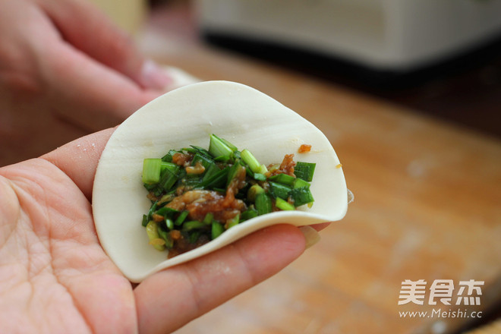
Q: What length does the dumpling wrapper at pixel (195, 129) have?
A: 3.1 inches
Q: Camera distance of the dumpling wrapper at pixel (195, 129)?
A: 10.1 inches
